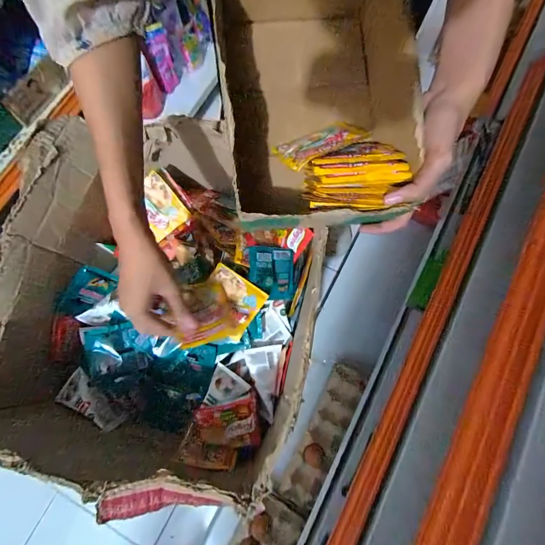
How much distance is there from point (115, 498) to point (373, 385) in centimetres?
36.9

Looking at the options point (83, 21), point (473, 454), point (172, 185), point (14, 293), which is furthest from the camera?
point (172, 185)

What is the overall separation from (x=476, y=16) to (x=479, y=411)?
1.013 feet

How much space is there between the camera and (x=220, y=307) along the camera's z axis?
41.2 centimetres

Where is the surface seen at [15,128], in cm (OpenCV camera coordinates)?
(-54.9, -30.8, 65.7)

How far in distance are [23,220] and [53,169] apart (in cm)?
7.7

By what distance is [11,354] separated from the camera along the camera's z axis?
379 millimetres

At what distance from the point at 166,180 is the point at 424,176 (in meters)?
0.363

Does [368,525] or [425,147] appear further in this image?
[368,525]

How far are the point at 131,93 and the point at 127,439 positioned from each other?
0.443m

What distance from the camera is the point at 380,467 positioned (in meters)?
0.335

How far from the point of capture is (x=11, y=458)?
0.310 m

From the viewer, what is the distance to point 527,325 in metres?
0.224

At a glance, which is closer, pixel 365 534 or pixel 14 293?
pixel 365 534

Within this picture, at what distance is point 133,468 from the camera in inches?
17.01

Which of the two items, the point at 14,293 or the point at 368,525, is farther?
the point at 14,293

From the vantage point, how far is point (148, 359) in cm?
46.2

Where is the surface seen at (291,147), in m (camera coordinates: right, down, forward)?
(0.020, -0.137, 0.337)

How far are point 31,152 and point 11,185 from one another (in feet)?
1.303

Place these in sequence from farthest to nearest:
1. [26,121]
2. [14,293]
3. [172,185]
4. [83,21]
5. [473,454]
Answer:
[26,121] → [172,185] → [14,293] → [83,21] → [473,454]

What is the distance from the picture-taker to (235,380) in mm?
439

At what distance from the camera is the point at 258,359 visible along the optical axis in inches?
17.61

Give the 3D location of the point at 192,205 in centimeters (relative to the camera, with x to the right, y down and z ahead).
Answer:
(-12.6, -10.6, 48.8)
